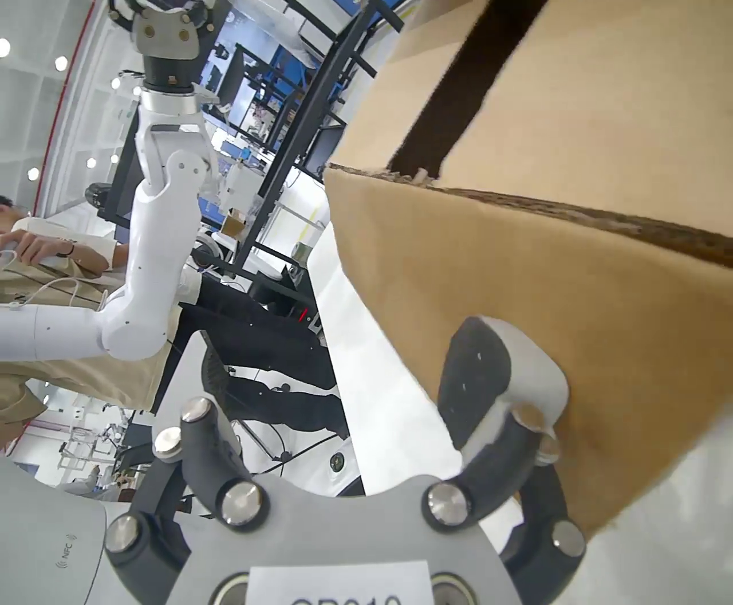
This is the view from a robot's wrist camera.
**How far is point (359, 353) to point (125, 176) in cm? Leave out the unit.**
73.6

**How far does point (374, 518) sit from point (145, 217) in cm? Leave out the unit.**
49.8

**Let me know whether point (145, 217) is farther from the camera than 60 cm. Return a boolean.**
false

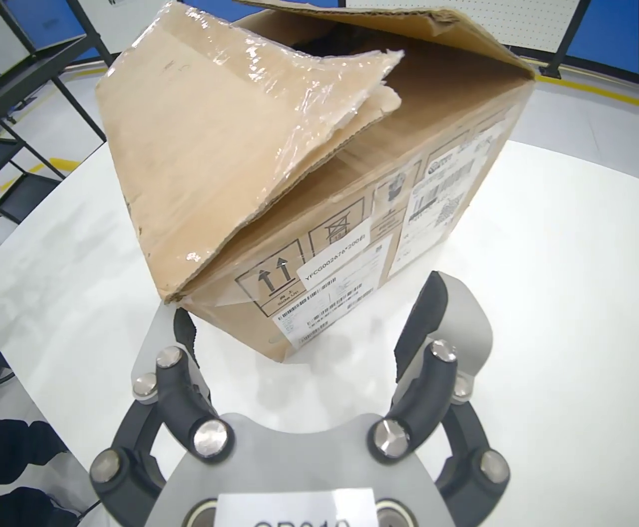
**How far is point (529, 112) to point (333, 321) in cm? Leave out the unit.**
189.3

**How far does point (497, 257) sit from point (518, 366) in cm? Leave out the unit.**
11.2

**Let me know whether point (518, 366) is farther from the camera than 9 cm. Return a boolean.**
true

